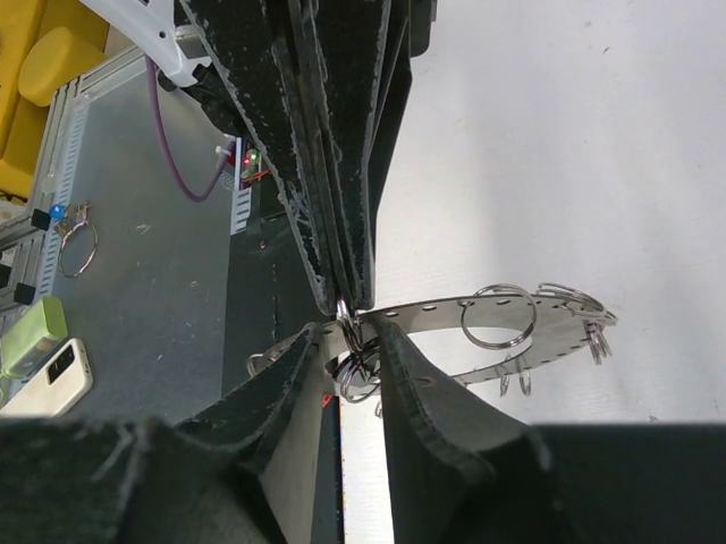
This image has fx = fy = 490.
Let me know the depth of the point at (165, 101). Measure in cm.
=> 71.9 cm
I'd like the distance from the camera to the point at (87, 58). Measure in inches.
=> 83.4 in
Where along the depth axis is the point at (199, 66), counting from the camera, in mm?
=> 448 mm
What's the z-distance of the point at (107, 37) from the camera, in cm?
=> 238.7 cm
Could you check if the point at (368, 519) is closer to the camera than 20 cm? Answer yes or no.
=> no
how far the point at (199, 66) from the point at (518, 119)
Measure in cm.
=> 29.5 cm
